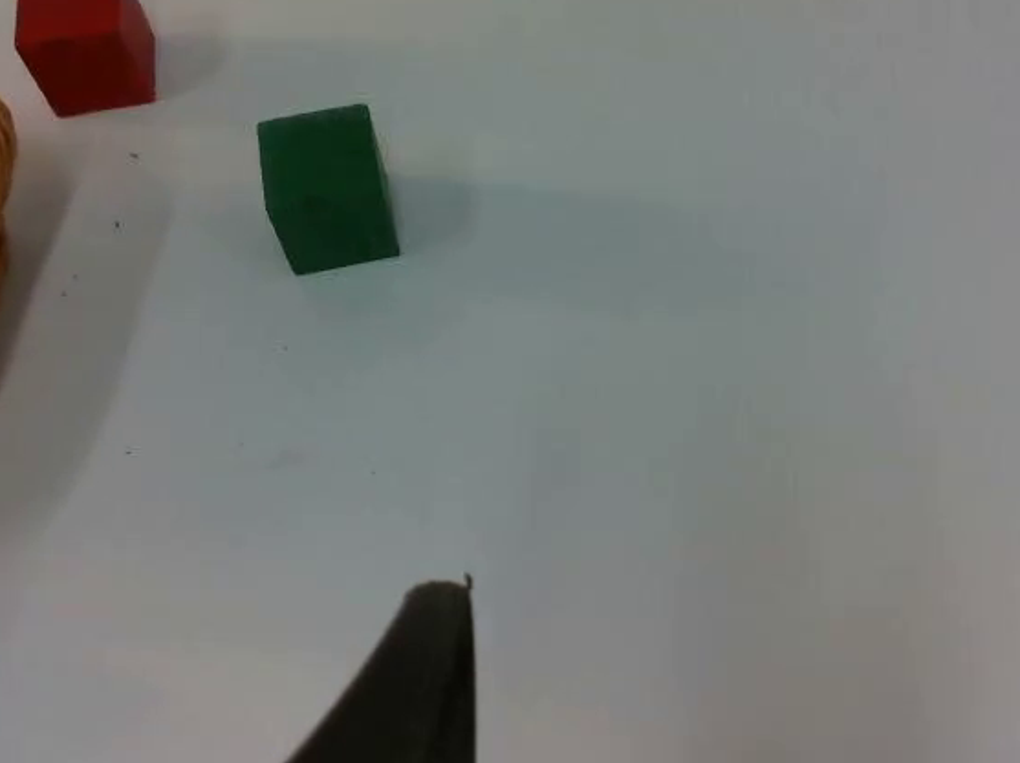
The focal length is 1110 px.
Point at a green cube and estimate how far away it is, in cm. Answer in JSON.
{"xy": [325, 189], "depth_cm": 45.7}
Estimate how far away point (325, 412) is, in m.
0.46
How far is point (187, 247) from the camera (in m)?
0.51
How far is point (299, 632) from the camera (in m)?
0.42
